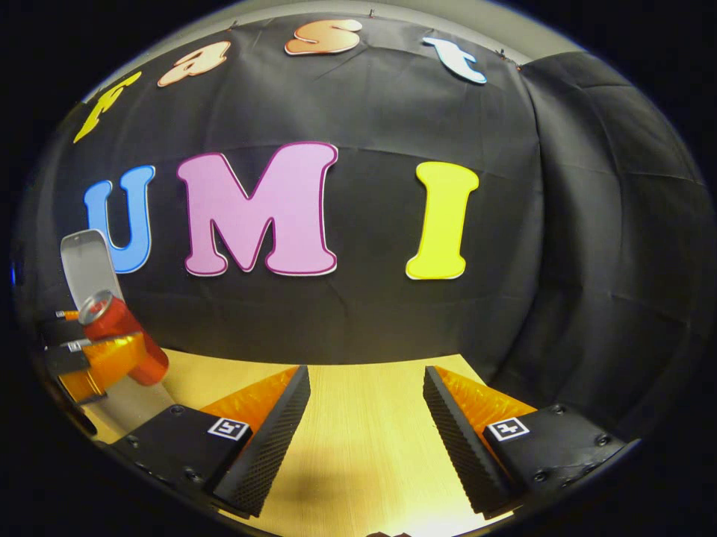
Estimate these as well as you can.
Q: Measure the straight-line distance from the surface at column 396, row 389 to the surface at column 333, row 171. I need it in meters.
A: 0.587 m
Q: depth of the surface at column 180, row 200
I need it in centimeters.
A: 40.0 cm
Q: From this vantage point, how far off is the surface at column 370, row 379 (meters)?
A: 0.558 m
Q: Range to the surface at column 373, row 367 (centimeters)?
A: 60.9 cm
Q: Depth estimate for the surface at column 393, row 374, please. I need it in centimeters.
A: 57.6 cm
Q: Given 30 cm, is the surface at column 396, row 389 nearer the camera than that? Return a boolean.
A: false
